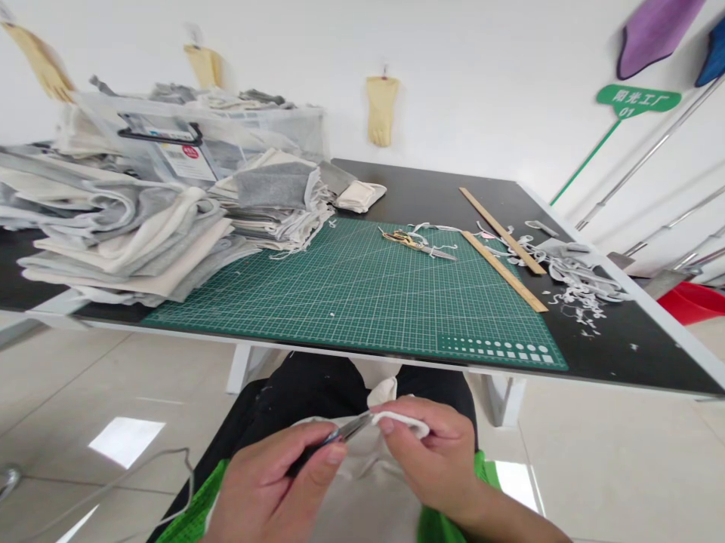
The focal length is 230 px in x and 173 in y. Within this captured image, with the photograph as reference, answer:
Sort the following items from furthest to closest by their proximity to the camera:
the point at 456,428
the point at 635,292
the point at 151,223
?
the point at 635,292 > the point at 151,223 > the point at 456,428

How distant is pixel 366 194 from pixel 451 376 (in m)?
0.674

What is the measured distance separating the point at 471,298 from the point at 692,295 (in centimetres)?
219.7

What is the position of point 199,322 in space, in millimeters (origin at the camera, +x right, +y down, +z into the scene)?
(-233, 99, 379)

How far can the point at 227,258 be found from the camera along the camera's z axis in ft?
1.580

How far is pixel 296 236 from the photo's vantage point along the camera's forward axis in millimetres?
551

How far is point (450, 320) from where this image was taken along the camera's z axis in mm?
369

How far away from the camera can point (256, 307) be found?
39.9 centimetres

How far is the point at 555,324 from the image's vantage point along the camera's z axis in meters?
0.366

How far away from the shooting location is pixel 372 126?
1057 mm

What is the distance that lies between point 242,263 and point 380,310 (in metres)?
0.301

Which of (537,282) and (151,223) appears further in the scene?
(537,282)

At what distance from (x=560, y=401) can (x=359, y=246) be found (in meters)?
1.086

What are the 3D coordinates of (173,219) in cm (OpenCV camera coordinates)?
(-28.6, -10.6, 40.3)

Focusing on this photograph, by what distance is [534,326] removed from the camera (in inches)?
14.10

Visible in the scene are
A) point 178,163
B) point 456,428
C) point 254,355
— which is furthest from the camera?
point 254,355

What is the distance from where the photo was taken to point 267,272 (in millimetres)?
470

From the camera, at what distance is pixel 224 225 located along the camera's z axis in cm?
46.6

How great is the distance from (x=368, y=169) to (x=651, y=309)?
4.388ft

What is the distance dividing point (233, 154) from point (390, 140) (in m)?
0.804

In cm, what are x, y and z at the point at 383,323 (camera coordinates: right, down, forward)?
(3.5, 10.9, 36.7)

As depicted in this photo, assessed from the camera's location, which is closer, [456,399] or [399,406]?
[399,406]
